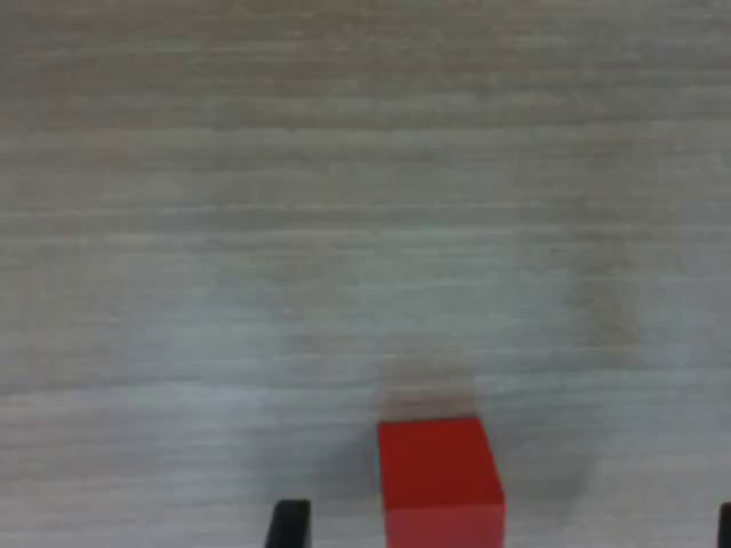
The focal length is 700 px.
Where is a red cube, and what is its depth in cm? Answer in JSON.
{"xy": [440, 480], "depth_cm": 15.3}
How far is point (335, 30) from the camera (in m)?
0.12
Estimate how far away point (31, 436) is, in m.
0.17
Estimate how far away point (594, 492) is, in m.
0.18
